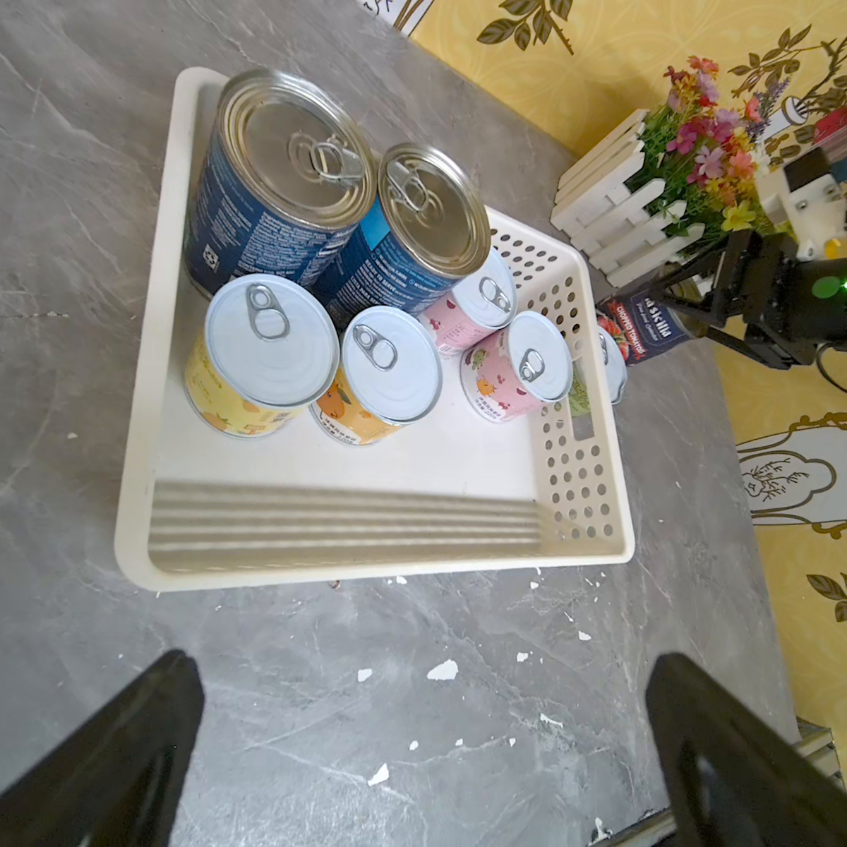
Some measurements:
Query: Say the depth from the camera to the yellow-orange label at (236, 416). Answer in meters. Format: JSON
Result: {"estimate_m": 0.267}
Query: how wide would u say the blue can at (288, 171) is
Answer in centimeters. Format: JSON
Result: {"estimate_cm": 8.4}
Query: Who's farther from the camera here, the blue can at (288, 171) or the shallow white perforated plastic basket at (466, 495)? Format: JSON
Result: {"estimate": "shallow white perforated plastic basket"}
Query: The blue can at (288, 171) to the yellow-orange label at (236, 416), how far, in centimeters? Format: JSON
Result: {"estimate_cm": 12.5}
